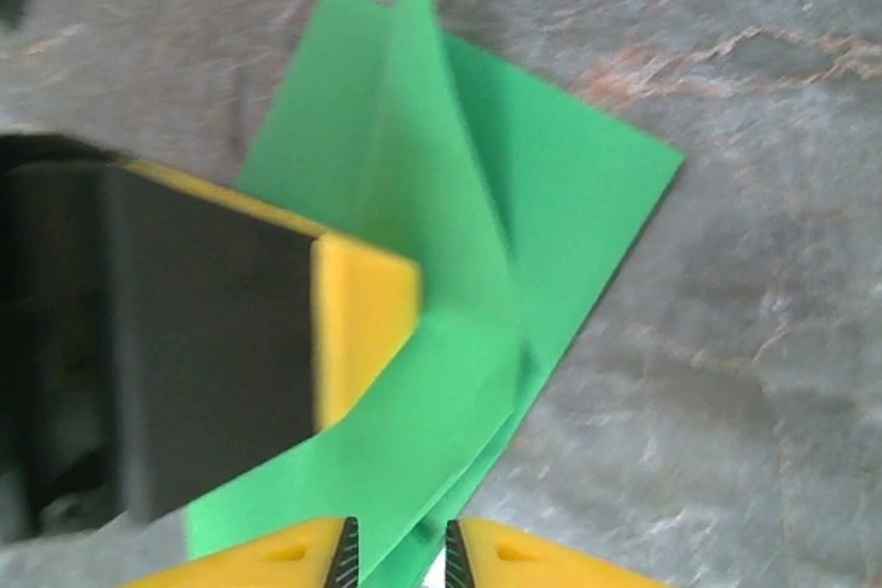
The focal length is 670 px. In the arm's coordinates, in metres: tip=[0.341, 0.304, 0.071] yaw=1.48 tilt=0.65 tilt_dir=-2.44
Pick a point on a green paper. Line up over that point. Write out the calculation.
Green paper: pixel (403, 136)
Where the gripper would land: (526, 456)
Gap right in the picture ≈ -0.023 m
Gap up in the picture ≈ 0.069 m
Picture right, in the arm's axes = (cos(yaw), sin(yaw)) = (cos(1.48), sin(1.48)) = (0.091, 0.996)
Picture up, in the arm's axes = (-sin(yaw), cos(yaw)) = (-0.996, 0.091)
Move = gap right × picture right + gap up × picture up = -0.023 × (0.091, 0.996) + 0.069 × (-0.996, 0.091) = (-0.071, -0.017) m
Target = tip + move = (0.341, 0.304) + (-0.071, -0.017) = (0.270, 0.287) m
Length of the move = √((-0.071)² + (-0.017)²) = 0.073 m
Lined up before the move (within 0.02 m)? 0.073 ≥ 0.02, so no
